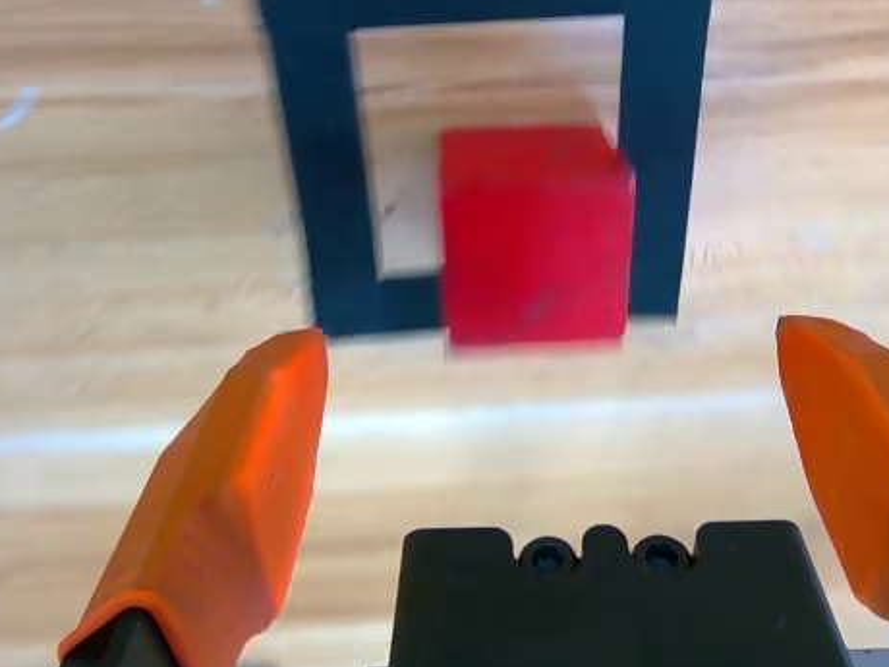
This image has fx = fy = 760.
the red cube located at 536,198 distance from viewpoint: 15.4 cm
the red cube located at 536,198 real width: 3.9 cm
